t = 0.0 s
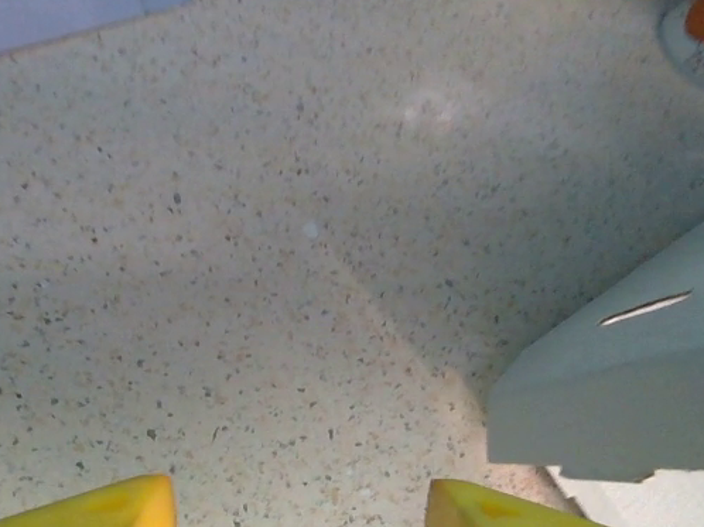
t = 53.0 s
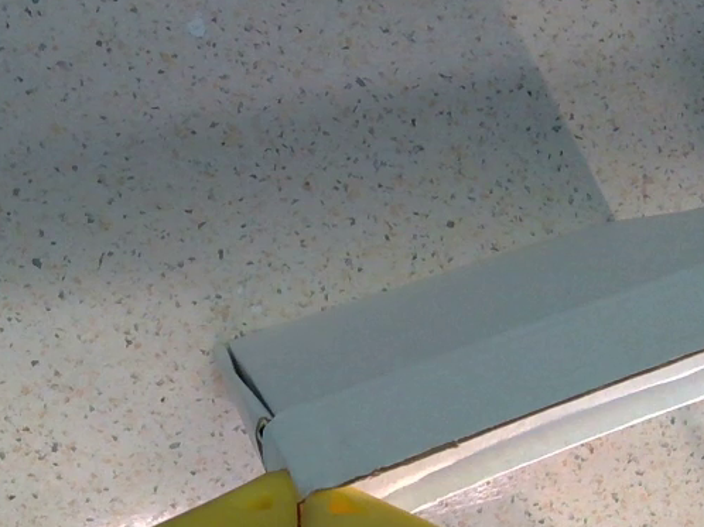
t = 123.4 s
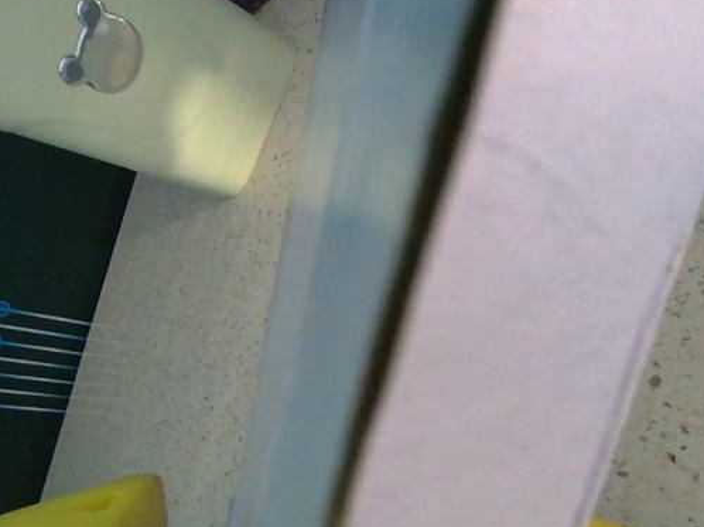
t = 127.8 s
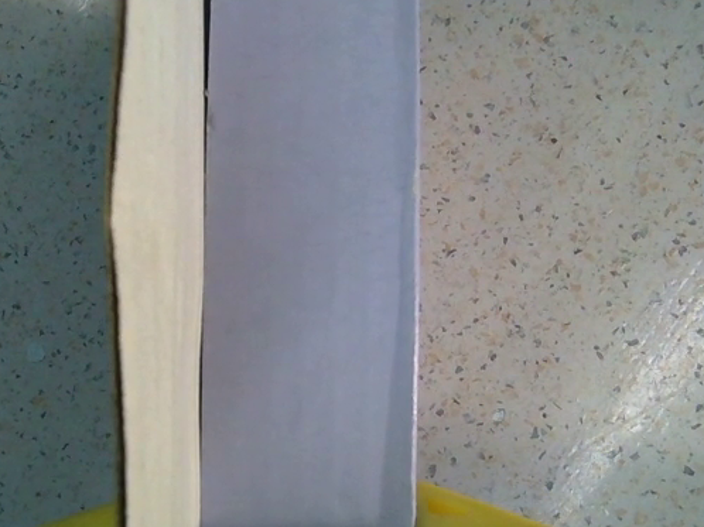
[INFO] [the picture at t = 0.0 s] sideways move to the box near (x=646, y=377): Right by 10 centimetres
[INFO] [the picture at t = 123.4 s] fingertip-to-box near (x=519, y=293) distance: 6 centimetres
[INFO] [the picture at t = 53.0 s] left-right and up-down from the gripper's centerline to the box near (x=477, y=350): Right by 4 centimetres; up by 1 centimetre
